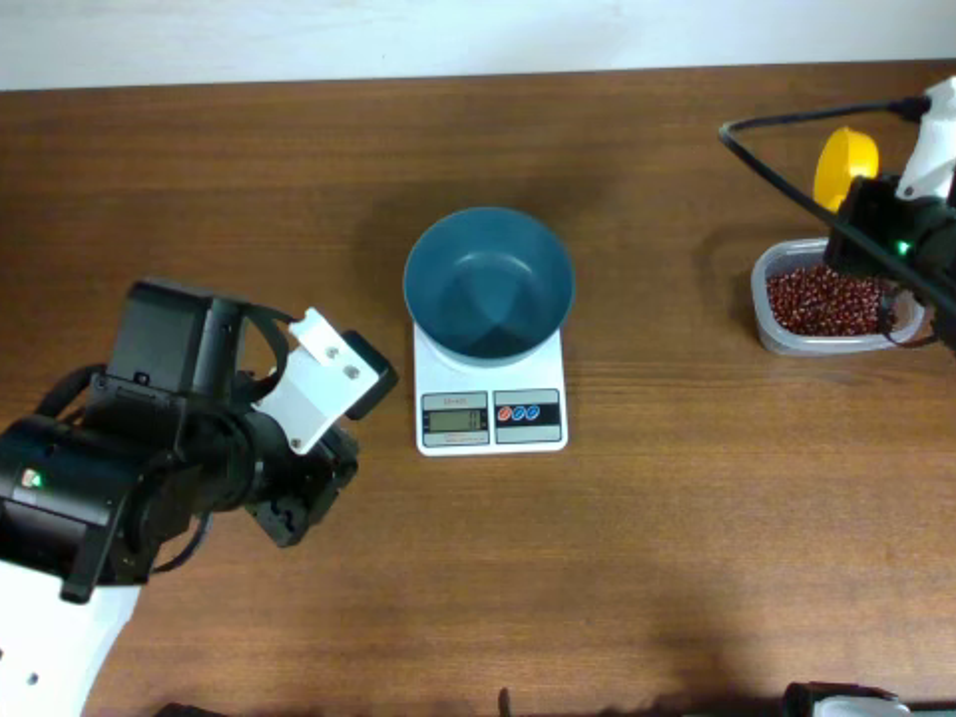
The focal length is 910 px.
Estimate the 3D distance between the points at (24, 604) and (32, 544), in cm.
2.5
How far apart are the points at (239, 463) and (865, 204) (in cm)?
42.9
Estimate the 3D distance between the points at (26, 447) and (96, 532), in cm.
5.3
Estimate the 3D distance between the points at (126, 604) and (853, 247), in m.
0.494
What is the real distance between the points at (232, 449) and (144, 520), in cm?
10.7
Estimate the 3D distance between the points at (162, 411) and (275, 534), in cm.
14.0
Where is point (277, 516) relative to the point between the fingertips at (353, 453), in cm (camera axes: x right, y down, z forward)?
-3.5, 2.9, -9.5
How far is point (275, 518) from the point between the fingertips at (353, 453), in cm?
10.5
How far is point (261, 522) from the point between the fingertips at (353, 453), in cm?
10.6
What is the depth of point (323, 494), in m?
0.544
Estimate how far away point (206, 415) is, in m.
0.521
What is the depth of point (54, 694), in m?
0.388
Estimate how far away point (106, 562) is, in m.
0.391
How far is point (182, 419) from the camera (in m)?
0.452
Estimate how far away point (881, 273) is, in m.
0.617
